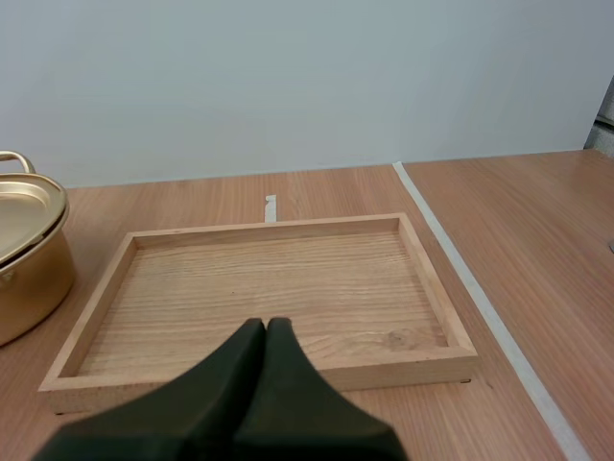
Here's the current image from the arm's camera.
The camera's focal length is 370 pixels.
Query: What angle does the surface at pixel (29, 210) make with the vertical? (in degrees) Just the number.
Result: 85
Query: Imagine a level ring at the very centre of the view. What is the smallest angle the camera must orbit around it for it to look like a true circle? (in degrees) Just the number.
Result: 55
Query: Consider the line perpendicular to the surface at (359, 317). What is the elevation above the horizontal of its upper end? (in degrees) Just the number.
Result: 90
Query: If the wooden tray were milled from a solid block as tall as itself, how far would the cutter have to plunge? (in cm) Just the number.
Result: 1.6
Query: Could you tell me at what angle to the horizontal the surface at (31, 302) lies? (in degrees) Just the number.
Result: 79
